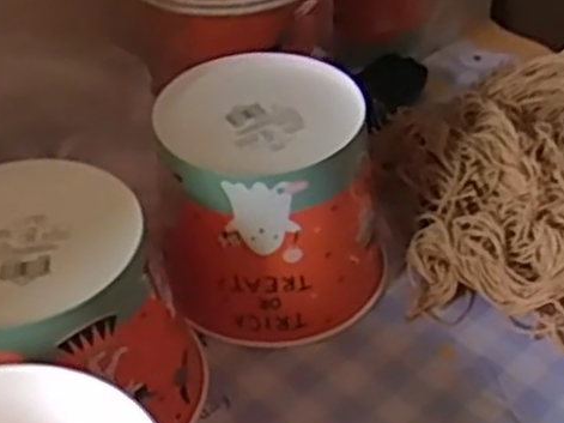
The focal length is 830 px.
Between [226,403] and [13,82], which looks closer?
[226,403]

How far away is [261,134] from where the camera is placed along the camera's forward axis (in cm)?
53.2

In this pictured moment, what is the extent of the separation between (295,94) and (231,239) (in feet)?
0.352

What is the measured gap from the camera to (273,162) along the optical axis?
19.85 inches

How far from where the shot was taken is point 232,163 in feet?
1.663

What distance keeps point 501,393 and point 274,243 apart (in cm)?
17.6

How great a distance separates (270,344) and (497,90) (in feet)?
0.980

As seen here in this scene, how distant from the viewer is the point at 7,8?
64.1 cm

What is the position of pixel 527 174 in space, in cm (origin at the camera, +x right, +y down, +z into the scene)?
(18.2, -2.8, 60.8)

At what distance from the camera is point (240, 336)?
0.563m

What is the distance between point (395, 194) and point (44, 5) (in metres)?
0.291

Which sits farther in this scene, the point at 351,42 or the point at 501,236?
the point at 351,42

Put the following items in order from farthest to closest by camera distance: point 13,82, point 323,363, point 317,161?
point 13,82
point 323,363
point 317,161

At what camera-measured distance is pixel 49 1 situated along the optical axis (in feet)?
2.110

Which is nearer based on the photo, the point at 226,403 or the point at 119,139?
the point at 226,403

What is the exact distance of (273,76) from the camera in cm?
56.4

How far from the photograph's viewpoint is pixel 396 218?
25.67 inches

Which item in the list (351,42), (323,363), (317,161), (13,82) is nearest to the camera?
(317,161)

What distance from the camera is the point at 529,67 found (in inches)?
27.39

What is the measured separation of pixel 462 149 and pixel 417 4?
0.235 metres

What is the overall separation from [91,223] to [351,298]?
184 millimetres

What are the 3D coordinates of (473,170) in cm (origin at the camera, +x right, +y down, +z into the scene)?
(14.1, -3.0, 60.8)

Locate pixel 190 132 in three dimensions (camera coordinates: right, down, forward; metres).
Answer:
(-0.055, -0.047, 0.524)
